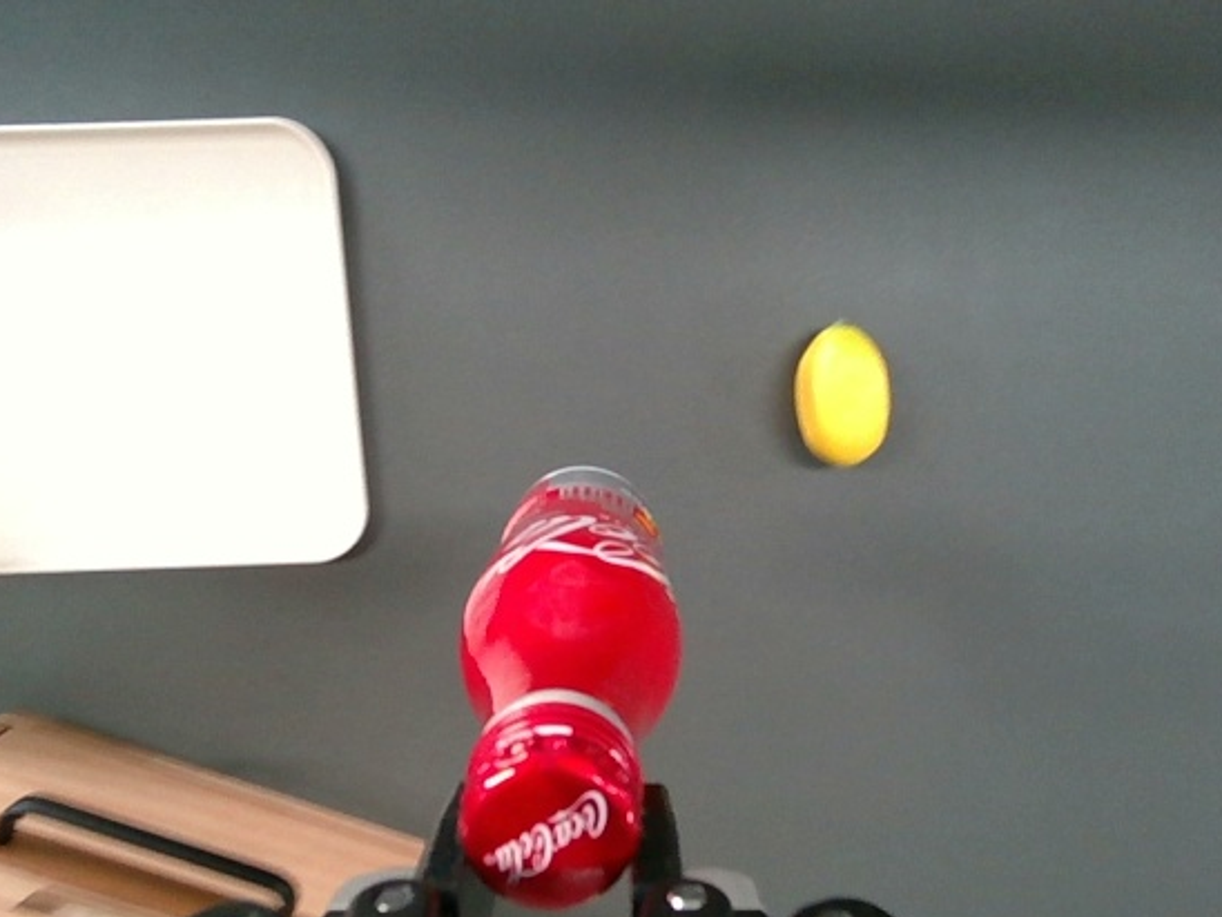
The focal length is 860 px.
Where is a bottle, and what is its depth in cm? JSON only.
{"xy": [571, 645], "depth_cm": 16.4}
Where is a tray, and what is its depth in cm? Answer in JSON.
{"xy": [119, 367], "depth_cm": 52.7}
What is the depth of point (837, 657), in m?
0.590
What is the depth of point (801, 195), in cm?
52.3
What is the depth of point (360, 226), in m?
0.516
